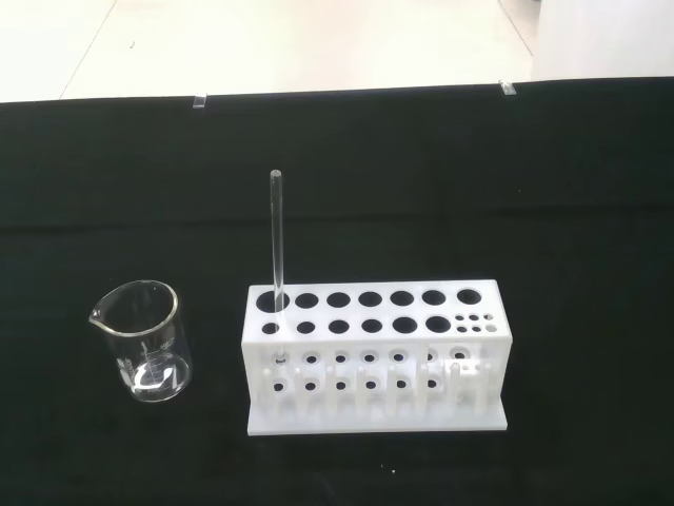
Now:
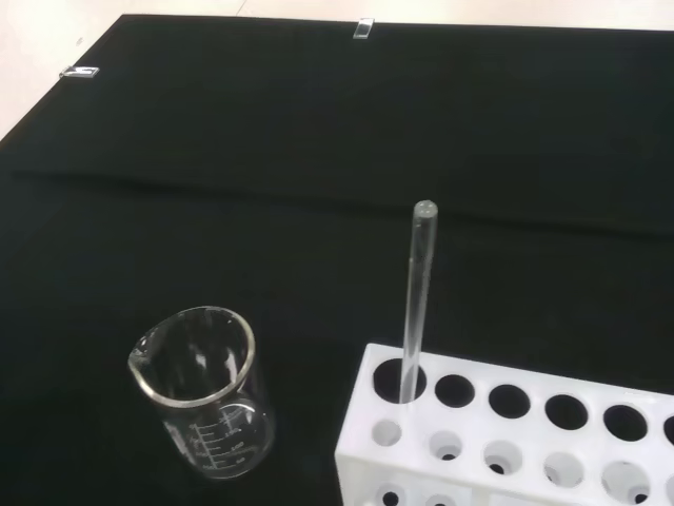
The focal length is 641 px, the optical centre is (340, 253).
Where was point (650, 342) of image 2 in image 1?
[421, 275]
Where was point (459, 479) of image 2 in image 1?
[316, 340]
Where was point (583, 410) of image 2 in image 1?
[379, 298]
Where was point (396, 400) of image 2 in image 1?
[273, 311]
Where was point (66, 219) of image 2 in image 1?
out of view
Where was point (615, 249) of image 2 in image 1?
[396, 226]
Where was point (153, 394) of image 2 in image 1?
[112, 331]
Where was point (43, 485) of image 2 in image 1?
[25, 432]
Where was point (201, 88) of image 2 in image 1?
[76, 153]
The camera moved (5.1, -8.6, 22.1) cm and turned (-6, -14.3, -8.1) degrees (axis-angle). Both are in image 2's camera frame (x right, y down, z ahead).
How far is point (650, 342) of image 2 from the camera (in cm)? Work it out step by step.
In image 1: (421, 275)
Lens distortion: small
Corrected for the turn = (421, 275) rotated by (6, 14.3, 8.1) degrees = (593, 231)
Disparity in y = 231 - 342 = -111 px
Pixels from centre = 231 - 253 = -22 px
Depth = (focal length * move down - pixels from centre * move ahead) / disparity = (641 * (-8.6) - (-22) * 22.1) / (-111) = (-5512.6 - (-486.2)) / (-111) = -5026.4 / (-111) = 45.3 cm
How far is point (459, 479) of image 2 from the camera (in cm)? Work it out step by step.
In image 1: (316, 340)
Lens distortion: small
Corrected for the turn = (316, 340) rotated by (6, 14.3, 8.1) degrees = (470, 280)
Disparity in y = 280 - 479 = -199 px
Pixels from centre = 280 - 253 = 27 px
Depth = (focal length * move down - pixels from centre * move ahead) / disparity = (641 * (-8.6) - 27 * 22.1) / (-199) = (-5512.6 - 596.7) / (-199) = -6109.3 / (-199) = 30.7 cm
